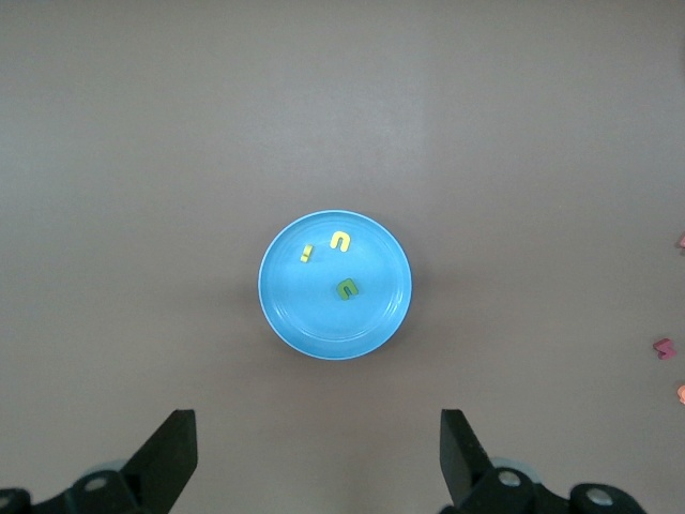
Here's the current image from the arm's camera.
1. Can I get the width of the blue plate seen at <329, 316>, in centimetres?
19.7
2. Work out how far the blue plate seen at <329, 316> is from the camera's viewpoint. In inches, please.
22.1
